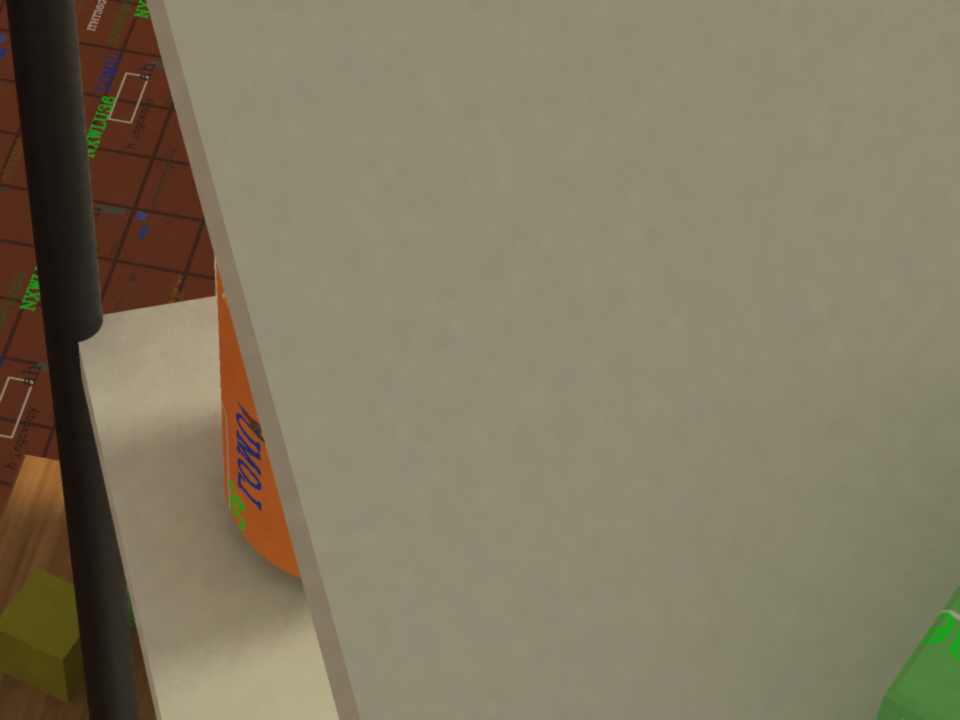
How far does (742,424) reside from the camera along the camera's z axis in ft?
1.074

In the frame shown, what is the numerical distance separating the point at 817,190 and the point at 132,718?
0.538m

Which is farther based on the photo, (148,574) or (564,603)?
(148,574)

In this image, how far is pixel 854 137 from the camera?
35.9 centimetres

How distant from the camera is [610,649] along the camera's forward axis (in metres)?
0.306

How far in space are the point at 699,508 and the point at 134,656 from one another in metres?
0.701

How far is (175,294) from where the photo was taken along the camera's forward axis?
6.880 ft

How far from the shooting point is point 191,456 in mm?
678

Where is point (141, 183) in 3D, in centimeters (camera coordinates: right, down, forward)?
(-27.1, -14.1, 216.8)

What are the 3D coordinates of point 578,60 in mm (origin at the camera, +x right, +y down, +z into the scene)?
(13, -40, 365)

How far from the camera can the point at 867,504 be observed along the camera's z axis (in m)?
0.321

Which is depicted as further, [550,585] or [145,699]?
[145,699]

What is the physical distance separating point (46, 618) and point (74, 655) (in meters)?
0.017

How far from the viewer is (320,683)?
0.638m

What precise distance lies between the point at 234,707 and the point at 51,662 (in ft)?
1.136

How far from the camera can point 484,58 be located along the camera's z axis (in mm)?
364

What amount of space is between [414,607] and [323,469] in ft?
0.073

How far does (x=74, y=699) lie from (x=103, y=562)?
22.0cm

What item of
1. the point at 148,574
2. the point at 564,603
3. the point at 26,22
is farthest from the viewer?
the point at 148,574

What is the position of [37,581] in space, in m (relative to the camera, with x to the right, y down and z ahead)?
(-0.160, 0.080, 0.980)

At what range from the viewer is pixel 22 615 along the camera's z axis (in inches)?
38.21

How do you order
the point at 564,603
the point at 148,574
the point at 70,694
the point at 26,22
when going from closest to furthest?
the point at 564,603 < the point at 26,22 < the point at 148,574 < the point at 70,694
